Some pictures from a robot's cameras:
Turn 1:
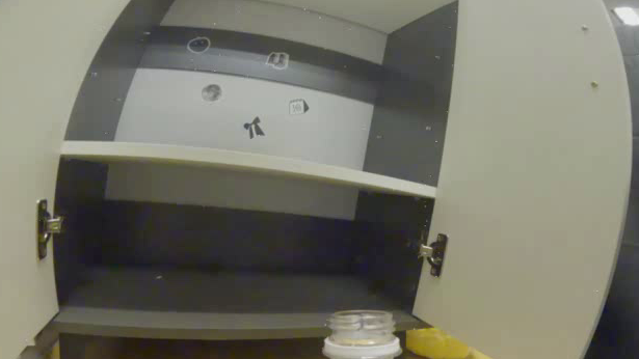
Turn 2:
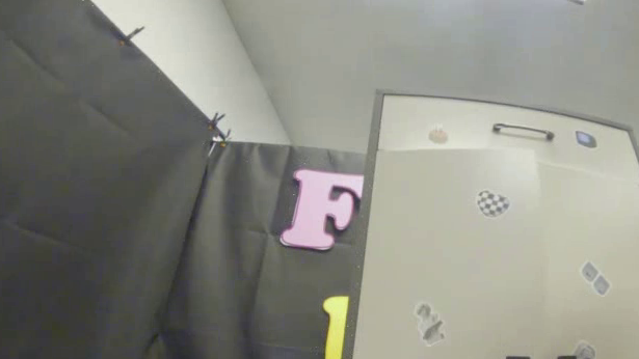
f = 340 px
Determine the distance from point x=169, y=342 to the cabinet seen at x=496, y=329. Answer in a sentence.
The Euclidean distance from point x=169, y=342 to the cabinet seen at x=496, y=329 measures 96 cm.
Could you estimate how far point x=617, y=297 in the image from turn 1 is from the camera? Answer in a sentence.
Along the camera's viewing axis, point x=617, y=297 in the image from turn 1 is 73 cm out.
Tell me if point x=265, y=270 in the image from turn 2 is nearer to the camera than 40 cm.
no
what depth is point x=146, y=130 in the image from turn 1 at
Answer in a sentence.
Seen from the camera, point x=146, y=130 in the image from turn 1 lies at a depth of 58 cm.
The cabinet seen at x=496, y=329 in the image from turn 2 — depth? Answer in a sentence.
From where the picture was taken, the cabinet seen at x=496, y=329 in the image from turn 2 is about 31 cm away.
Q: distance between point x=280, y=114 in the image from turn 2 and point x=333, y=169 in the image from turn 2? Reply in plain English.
Straight-line distance, point x=280, y=114 in the image from turn 2 to point x=333, y=169 in the image from turn 2: 174 cm.
